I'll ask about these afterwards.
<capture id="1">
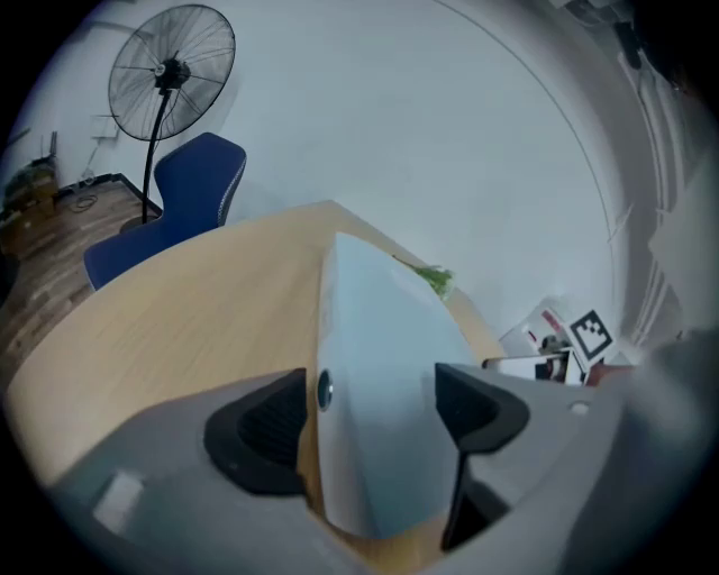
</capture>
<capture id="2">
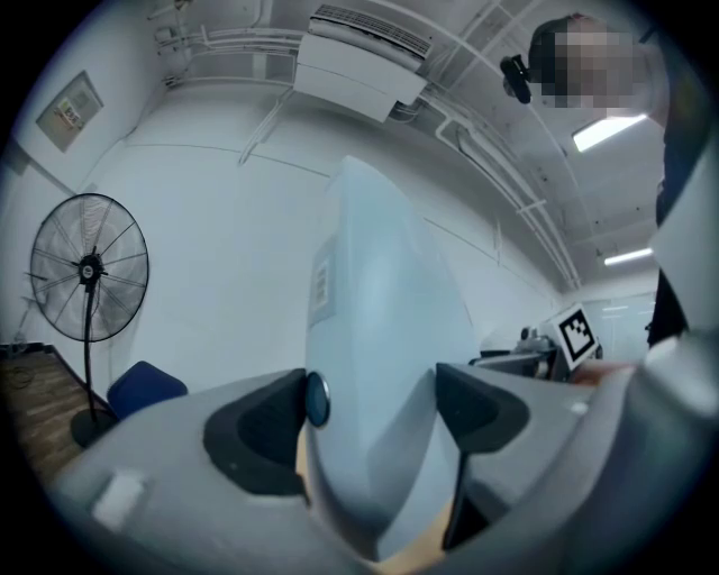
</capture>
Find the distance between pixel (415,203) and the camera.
That's 1324 millimetres.
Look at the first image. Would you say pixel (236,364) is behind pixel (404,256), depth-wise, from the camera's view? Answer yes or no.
no
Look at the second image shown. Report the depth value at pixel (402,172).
It's roughly 1342 millimetres from the lens.
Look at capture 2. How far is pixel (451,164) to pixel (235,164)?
Somewhere around 2200 millimetres.
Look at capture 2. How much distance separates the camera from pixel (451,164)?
1676 millimetres, roughly.
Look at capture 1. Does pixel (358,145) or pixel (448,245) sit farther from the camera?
Pixel (448,245) is further.
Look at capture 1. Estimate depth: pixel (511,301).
The depth is 1000 millimetres.
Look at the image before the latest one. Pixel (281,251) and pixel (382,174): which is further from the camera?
Pixel (382,174).
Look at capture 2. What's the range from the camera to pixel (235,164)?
Depth: 842 millimetres.
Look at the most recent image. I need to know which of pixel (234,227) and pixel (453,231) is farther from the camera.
My answer is pixel (453,231).
